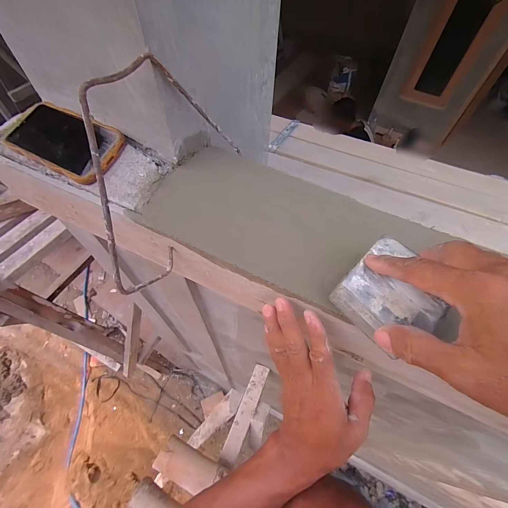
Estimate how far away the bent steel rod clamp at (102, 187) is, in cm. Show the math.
Opposite edges: (127, 65), (166, 276)
True size: about 23.1 cm
Size in pixels = sqrt((166 - 127)^2 + (276 - 65)^2) = 215 px
Focal length: about 270 px
Distance = focal length * true size / size in pixels = 270 * 23.1 / 215 = 29.0 cm
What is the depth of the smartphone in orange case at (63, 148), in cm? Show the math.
Opposite edges: (15, 116), (113, 164)
True size: about 14.0 cm
Size in pixels = sqrt((113 - 15)^2 + (164 - 116)^2) = 109 px
Distance = focal length * true size / size in pixels = 270 * 14.0 / 109 = 34.7 cm
